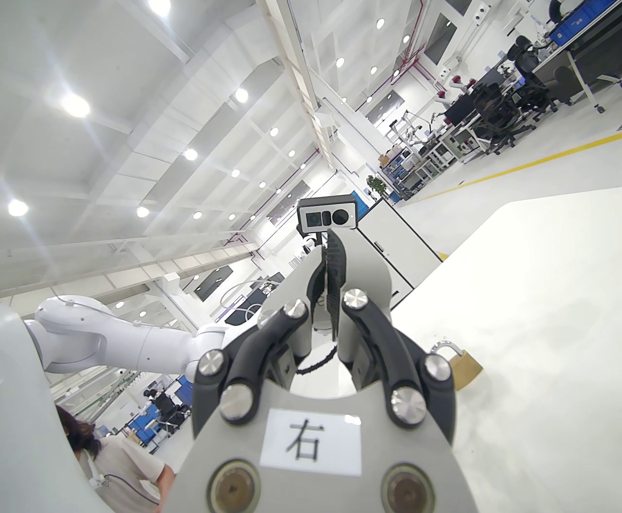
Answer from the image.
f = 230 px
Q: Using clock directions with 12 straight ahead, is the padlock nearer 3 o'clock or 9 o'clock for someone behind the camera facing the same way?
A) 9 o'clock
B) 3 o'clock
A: B) 3 o'clock
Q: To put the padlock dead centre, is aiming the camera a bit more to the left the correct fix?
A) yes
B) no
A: B) no
